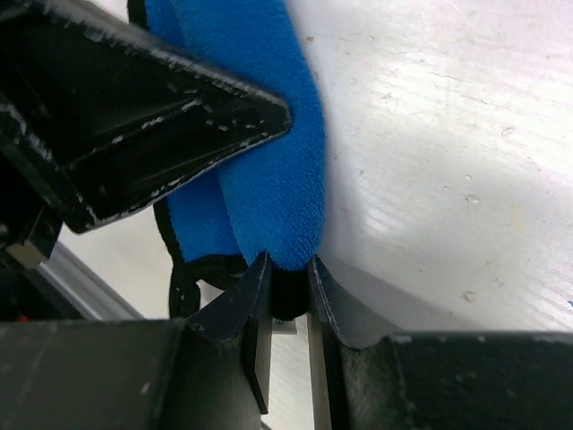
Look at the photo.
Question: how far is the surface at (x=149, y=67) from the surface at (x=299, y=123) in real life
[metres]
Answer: 0.059 meters

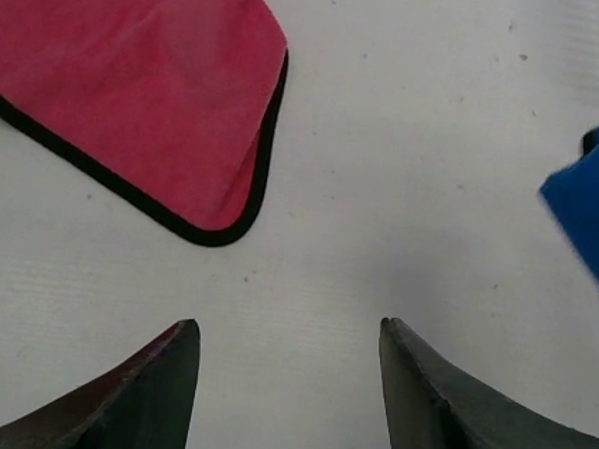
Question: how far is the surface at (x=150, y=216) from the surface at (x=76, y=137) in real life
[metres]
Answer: 0.064 meters

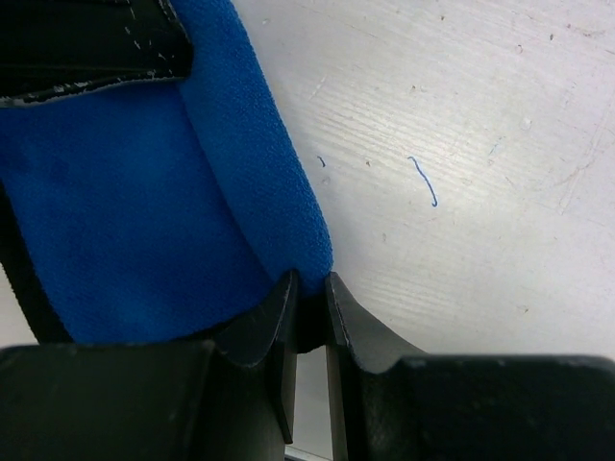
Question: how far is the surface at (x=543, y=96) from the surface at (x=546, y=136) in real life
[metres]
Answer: 0.017 meters

